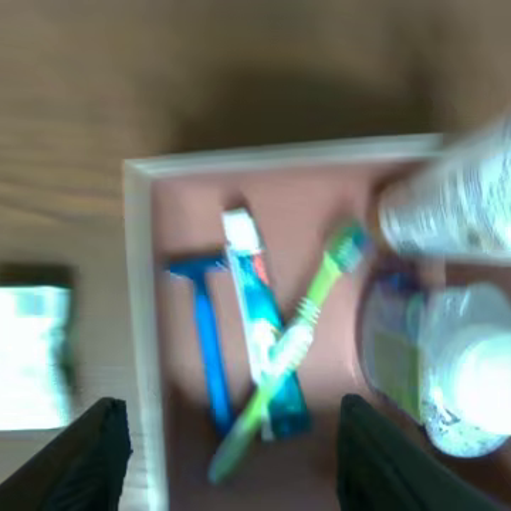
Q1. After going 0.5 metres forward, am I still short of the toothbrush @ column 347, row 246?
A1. no

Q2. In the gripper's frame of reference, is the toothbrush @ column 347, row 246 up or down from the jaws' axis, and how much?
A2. 5.5 centimetres down

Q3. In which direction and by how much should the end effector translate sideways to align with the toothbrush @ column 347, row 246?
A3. 8.4 centimetres to the right

